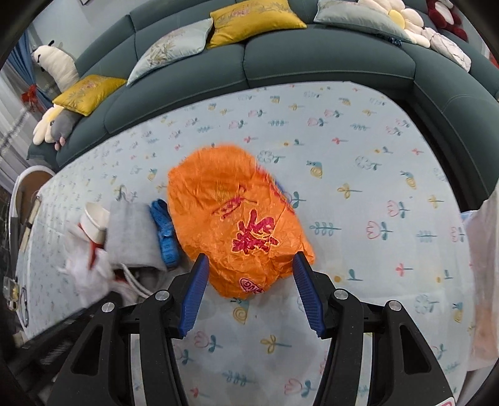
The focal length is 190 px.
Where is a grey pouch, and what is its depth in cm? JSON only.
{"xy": [131, 237], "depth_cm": 14.2}
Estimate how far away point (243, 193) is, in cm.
14.7
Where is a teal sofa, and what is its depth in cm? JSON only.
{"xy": [312, 62], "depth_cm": 48.1}
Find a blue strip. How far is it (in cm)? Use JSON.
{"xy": [164, 231], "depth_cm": 16.2}
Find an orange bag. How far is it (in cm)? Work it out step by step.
Pixel: (234, 212)
Opposite edges: (183, 249), (280, 190)
Span in pixels = √((280 − 183)² + (249 − 190)²) = 114 px
Real span ≈ 8.5 cm
Depth = focal length × real span ÷ span in pixels = 190 × 8.5 ÷ 114 = 14.2 cm
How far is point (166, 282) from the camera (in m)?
0.150
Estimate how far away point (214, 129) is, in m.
0.232
